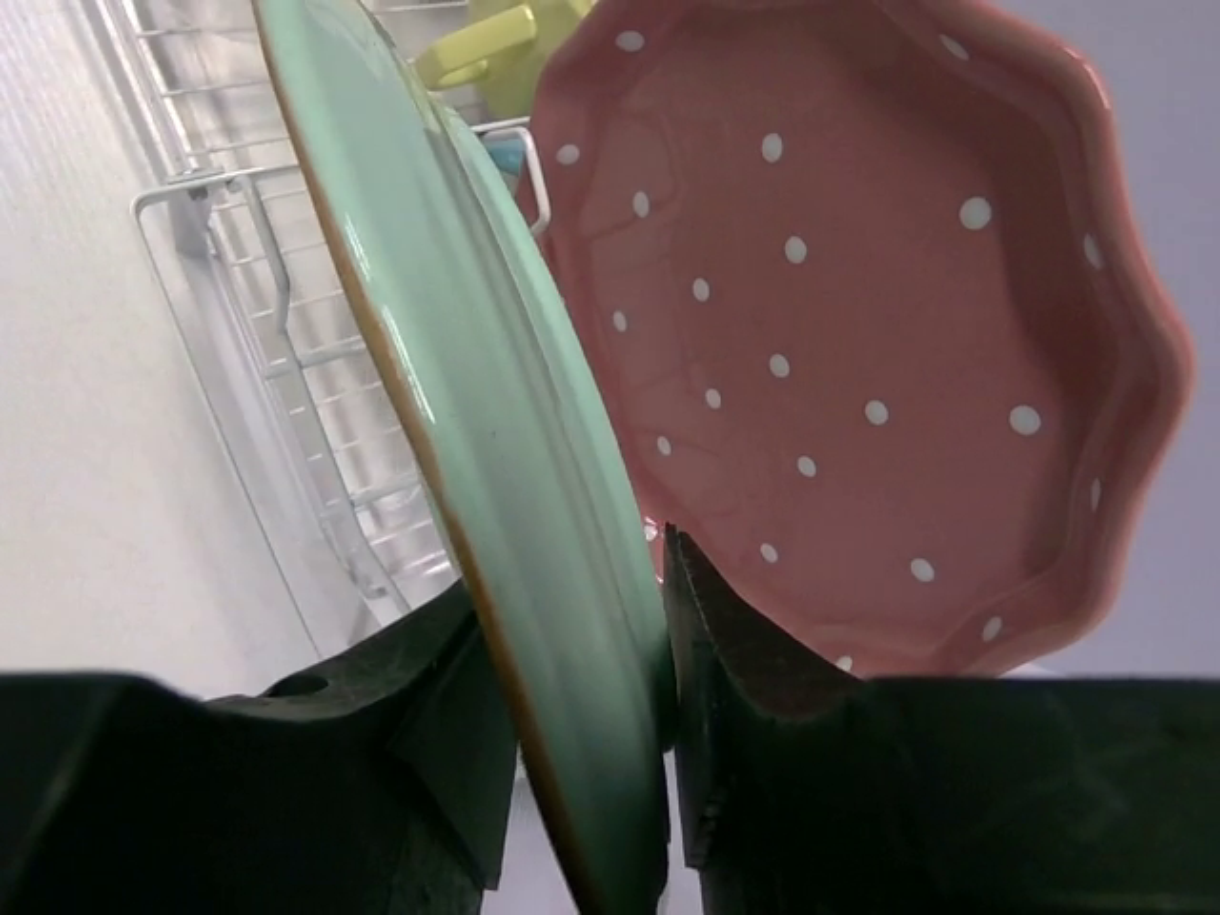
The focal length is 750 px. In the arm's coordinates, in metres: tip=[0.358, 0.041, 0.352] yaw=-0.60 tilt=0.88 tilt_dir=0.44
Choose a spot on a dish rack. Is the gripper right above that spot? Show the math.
Dish rack: at (307, 424)
Spot straight below the gripper: (319, 413)
Gap right in the image: about -0.006 m
Gap up in the image: about -0.005 m
Image right, in the arm's axes = (cos(yaw), sin(yaw)) = (cos(-0.60), sin(-0.60)) = (0.825, -0.565)
Image up, in the arm's axes = (-sin(yaw), cos(yaw)) = (0.565, 0.825)
Move = gap right * image right + gap up * image up = -0.006 * (0.825, -0.565) + (-0.005) * (0.565, 0.825) = (-0.008, -0.001) m
Goal = tip + move = (0.358, 0.041) + (-0.008, -0.001) = (0.350, 0.040) m
Length of the move = sqrt((-0.008)^2 + (-0.001)^2) = 0.008 m
Lined up (within 0.02 m)? 0.008 < 0.02, so yes
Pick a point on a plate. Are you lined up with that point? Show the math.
Plate: at (883, 338)
Spot straight below the gripper: (319, 413)
Gap right in the image: about 0.073 m
Gap up in the image: about 0.042 m
Image right, in the arm's axes = (cos(yaw), sin(yaw)) = (cos(-0.60), sin(-0.60)) = (0.825, -0.565)
Image up, in the arm's axes = (-sin(yaw), cos(yaw)) = (0.565, 0.825)
Move = gap right * image right + gap up * image up = 0.073 * (0.825, -0.565) + 0.042 * (0.565, 0.825) = (0.084, -0.007) m
Goal = tip + move = (0.358, 0.041) + (0.084, -0.007) = (0.442, 0.034) m
Length of the move = sqrt(0.084^2 + (-0.007)^2) = 0.084 m
Lined up (within 0.02 m)? 0.084 >= 0.02, so no
